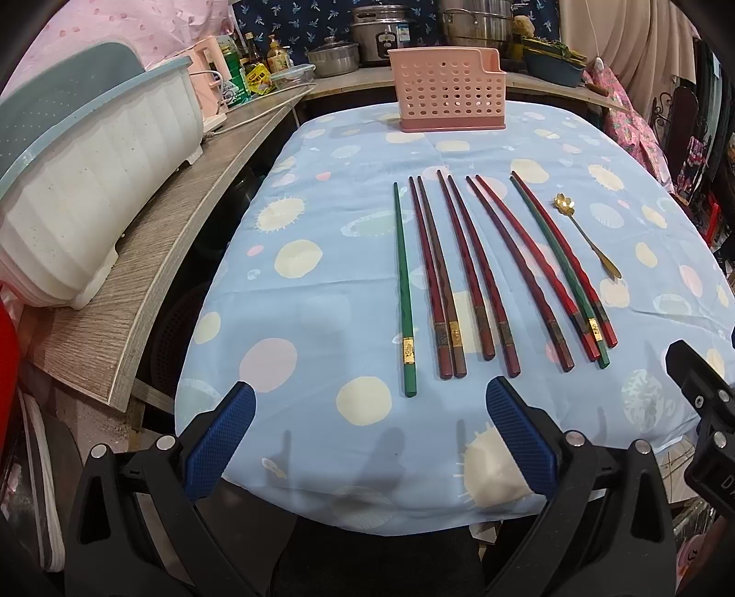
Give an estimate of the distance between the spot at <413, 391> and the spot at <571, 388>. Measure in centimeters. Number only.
11.0
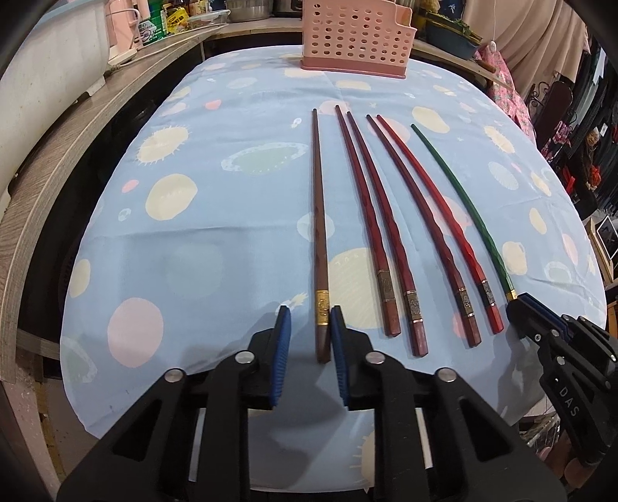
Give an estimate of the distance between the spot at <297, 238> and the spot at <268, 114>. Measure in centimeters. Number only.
15.8
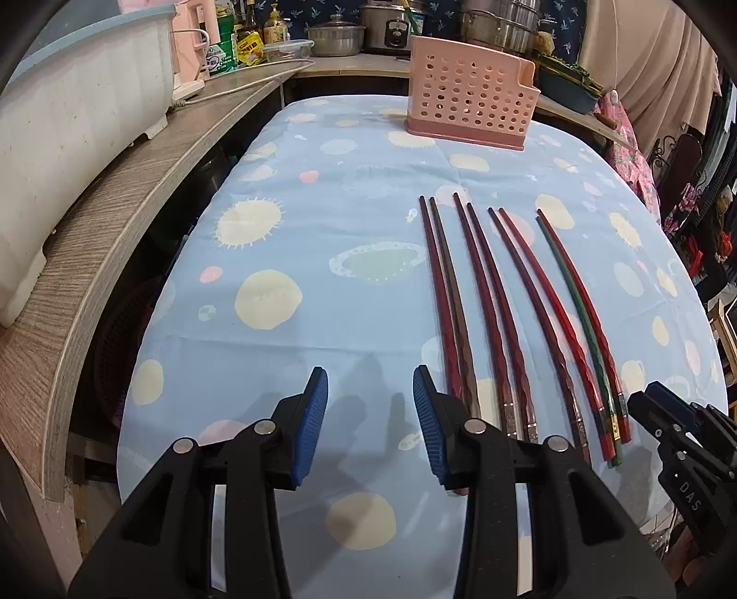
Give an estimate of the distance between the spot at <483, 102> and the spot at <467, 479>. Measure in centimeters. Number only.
40.4
